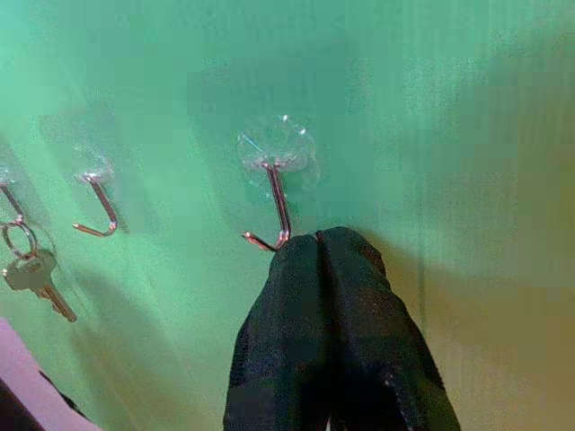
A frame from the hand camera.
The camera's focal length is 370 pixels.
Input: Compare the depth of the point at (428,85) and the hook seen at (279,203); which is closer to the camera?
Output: The point at (428,85)
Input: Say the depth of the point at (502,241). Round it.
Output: Roughly 9 centimeters
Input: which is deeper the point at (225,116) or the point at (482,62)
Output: The point at (225,116)
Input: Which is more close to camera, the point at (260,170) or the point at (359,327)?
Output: The point at (359,327)
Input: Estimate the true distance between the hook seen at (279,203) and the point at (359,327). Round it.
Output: Roughly 5 centimeters
